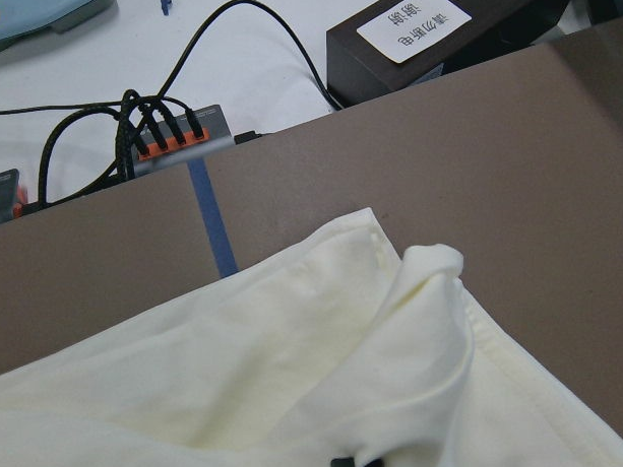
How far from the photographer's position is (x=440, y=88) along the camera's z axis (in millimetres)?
300

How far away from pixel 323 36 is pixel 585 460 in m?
0.410

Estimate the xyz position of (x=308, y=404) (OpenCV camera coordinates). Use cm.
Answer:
(-0.1, 6.9, 18.9)

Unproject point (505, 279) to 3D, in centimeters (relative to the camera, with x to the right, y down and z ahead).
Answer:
(10.2, 2.4, 24.6)

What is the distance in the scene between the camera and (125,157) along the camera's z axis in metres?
0.320

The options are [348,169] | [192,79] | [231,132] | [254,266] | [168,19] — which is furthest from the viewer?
[168,19]

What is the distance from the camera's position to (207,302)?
23.7 cm

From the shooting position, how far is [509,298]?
0.242 m

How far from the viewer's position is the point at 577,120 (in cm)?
28.6

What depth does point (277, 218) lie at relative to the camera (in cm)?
26.6

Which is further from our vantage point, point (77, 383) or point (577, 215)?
point (577, 215)

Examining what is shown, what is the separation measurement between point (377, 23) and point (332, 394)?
302 mm

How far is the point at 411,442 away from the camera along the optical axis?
17.4 cm

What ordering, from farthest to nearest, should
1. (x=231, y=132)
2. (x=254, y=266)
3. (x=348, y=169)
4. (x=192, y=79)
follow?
(x=192, y=79), (x=231, y=132), (x=348, y=169), (x=254, y=266)

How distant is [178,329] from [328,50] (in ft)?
0.870

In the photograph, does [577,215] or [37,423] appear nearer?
[37,423]

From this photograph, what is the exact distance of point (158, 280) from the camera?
254 millimetres

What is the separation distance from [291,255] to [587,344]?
0.154 meters

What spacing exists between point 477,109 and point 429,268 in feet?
0.482

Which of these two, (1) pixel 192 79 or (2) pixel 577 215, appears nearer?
(2) pixel 577 215

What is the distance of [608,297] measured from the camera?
9.47 inches

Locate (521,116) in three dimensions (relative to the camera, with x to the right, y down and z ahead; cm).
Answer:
(13.0, -7.3, 28.9)

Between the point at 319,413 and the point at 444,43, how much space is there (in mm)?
300
